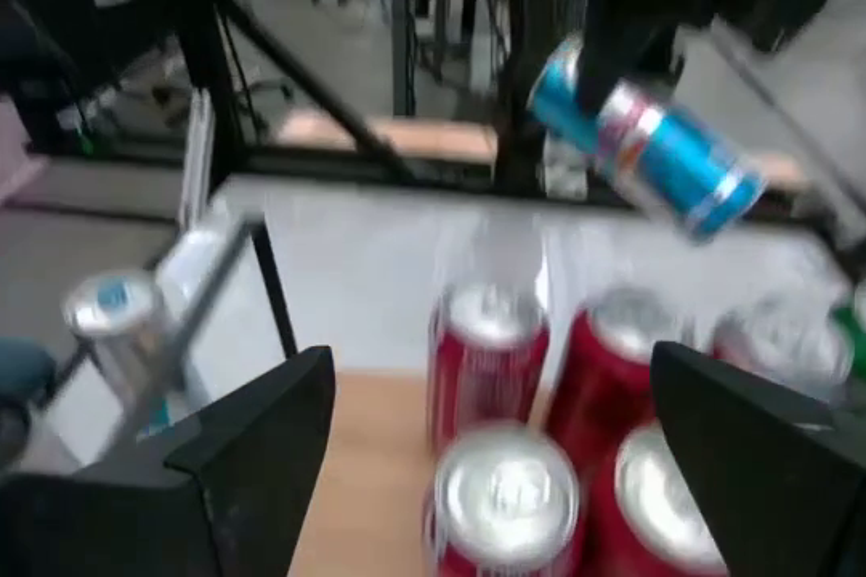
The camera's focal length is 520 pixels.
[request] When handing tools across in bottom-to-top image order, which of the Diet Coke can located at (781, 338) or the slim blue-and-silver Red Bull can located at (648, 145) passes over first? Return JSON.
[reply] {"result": "the Diet Coke can"}
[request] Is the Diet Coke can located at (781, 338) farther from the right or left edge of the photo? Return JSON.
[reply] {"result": "left"}
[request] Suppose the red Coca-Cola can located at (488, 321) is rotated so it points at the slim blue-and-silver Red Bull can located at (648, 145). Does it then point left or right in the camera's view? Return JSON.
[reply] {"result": "right"}
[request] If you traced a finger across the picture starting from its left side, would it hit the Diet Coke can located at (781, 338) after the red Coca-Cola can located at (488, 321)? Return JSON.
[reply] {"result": "yes"}
